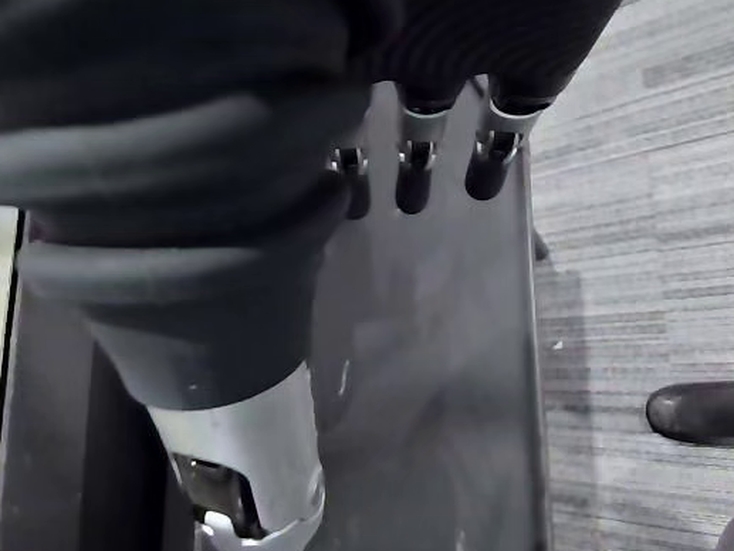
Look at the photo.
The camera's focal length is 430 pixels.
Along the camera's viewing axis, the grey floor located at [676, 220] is 0.564 meters out.
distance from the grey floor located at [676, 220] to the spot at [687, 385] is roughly 0.206 meters
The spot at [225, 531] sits 0.073 meters from the camera.
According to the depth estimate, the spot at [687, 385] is 0.516 meters from the camera.
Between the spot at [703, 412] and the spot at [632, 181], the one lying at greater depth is the spot at [632, 181].
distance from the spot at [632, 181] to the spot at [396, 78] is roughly 0.627 meters
